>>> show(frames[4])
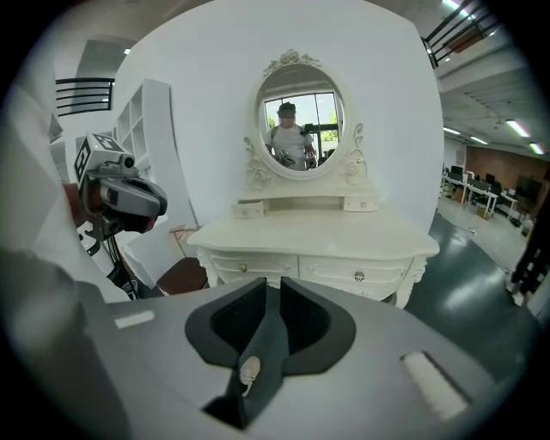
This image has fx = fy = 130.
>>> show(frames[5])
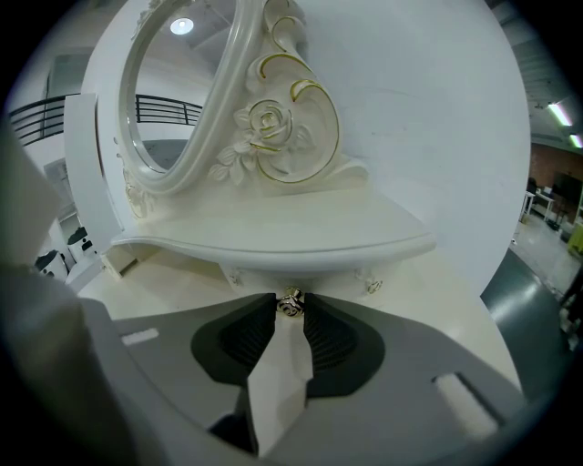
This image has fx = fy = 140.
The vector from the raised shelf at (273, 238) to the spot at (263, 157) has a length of 13 centimeters.
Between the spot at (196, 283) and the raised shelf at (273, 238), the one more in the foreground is the raised shelf at (273, 238).
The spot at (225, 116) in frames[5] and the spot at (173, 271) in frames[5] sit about 30 centimeters from each other.
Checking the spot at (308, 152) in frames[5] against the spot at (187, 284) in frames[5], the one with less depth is the spot at (308, 152) in frames[5].
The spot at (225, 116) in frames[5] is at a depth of 15 centimeters.
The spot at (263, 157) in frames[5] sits 17 centimeters from the camera.
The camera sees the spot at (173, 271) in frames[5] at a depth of 22 centimeters.
